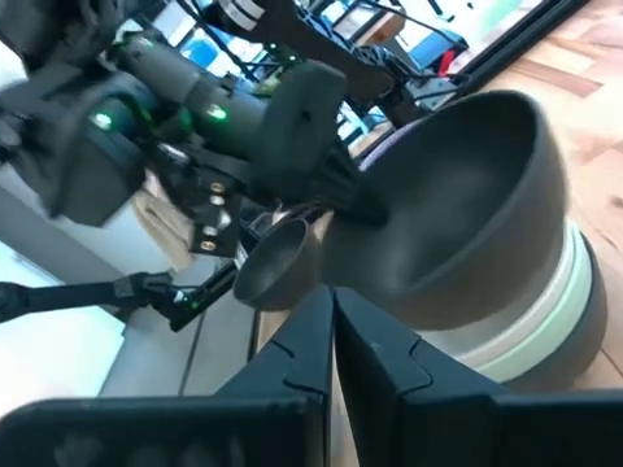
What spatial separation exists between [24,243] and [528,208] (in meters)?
4.795

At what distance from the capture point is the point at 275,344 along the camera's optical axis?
7.2cm

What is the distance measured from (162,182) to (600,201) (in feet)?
1.169

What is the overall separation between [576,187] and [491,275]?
0.906 ft

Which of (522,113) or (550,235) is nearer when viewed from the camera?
(550,235)

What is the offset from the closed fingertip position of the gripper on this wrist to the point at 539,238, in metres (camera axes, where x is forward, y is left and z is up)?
(0.079, -0.093, 0.016)

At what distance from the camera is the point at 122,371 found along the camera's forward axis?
392.5 cm

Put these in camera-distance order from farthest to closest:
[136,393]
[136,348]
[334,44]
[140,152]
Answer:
[136,348], [136,393], [334,44], [140,152]

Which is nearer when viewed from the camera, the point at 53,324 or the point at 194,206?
the point at 194,206

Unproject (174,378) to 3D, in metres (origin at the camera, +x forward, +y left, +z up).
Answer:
(2.979, 0.974, -1.028)

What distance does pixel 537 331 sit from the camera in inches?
8.68

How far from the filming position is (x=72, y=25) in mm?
227

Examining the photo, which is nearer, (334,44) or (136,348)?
(334,44)

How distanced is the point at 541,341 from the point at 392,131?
1.897 ft

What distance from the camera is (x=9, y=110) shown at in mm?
188

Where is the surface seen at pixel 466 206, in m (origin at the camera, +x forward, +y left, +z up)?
(0.280, -0.102, 0.018)

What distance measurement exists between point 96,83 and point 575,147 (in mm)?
436

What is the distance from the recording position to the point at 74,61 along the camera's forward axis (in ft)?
0.732

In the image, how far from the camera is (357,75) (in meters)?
0.606

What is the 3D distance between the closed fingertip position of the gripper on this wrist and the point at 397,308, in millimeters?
96

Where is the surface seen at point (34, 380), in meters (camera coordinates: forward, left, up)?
(3.489, 2.344, -1.246)

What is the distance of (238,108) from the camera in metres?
0.261

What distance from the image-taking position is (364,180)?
295 millimetres

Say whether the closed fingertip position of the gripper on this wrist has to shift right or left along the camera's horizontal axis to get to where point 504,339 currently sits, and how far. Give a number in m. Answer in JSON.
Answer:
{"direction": "right", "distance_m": 0.093}

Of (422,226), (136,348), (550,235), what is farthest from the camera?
(136,348)

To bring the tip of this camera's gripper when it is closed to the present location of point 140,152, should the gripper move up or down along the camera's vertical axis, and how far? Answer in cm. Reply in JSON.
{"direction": "up", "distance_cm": 6.1}
